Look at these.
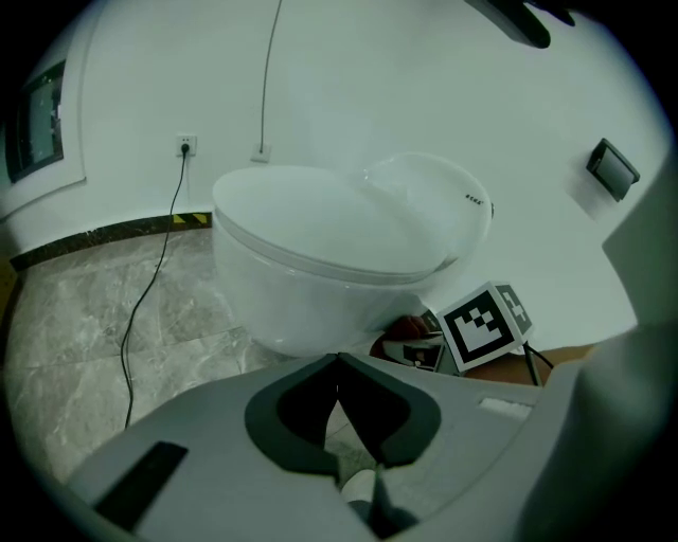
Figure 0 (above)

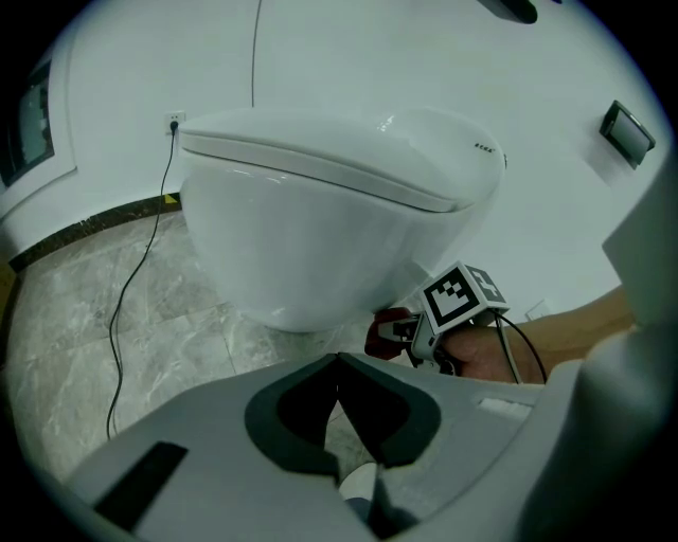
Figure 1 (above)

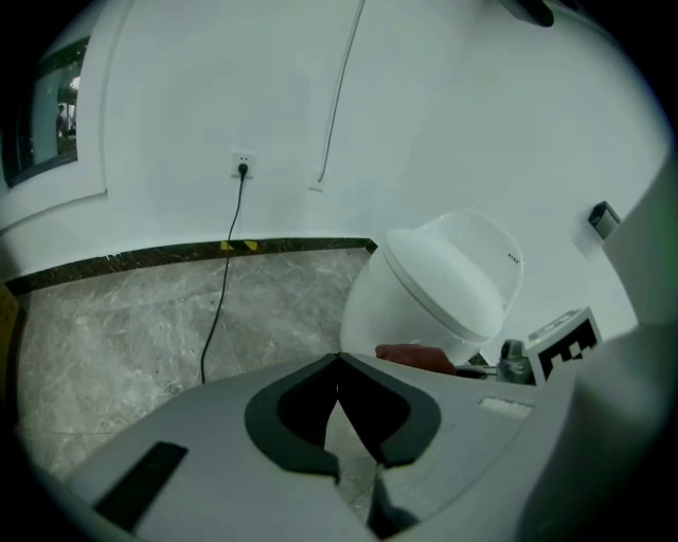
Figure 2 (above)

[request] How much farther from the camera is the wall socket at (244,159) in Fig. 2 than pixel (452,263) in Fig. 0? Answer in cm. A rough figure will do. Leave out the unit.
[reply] 20
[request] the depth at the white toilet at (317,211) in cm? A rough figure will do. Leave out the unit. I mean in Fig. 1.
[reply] 11
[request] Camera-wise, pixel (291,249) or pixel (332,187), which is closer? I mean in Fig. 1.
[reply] pixel (332,187)
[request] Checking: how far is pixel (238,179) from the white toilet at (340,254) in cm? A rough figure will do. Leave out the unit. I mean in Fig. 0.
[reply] 20
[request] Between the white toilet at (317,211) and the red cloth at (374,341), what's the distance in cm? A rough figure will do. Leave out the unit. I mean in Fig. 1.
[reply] 25
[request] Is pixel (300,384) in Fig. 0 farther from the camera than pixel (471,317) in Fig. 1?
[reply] No
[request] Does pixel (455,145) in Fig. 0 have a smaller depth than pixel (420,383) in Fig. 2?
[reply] No
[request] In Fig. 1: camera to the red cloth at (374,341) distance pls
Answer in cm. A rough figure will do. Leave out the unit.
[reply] 28
